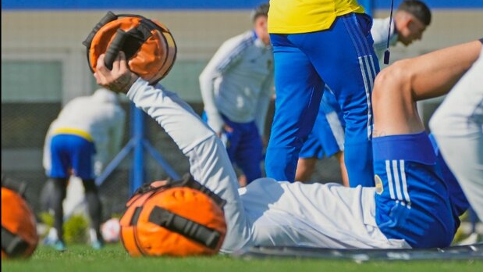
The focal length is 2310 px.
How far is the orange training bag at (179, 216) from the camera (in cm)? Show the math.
Edges: (119, 222), (226, 222)
Actual span ≈ 33.3 cm
Span in pixels = 226 - 119 = 107 px
Distance = focal length · actual span / span in pixels = 2310 · 33.3 / 107 = 718.9 cm
